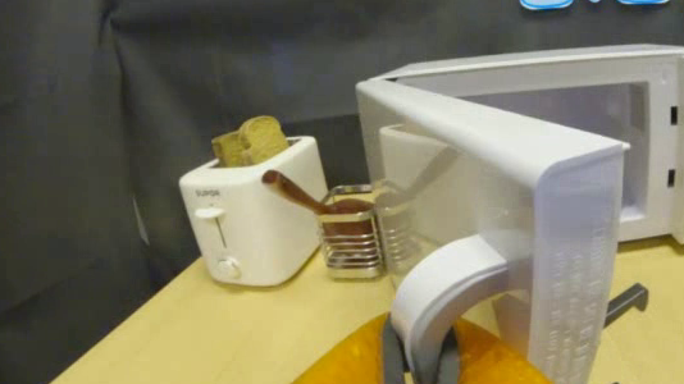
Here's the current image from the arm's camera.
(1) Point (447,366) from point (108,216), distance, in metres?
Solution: About 0.913 metres.
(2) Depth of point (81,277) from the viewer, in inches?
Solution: Looks like 29.2 inches.
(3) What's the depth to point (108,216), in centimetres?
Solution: It's 82.5 centimetres away.
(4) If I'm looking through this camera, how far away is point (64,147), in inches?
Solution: Depth: 28.5 inches.
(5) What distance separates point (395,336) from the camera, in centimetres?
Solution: Estimated at 12.7 centimetres.
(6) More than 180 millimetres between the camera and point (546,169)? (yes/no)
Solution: no
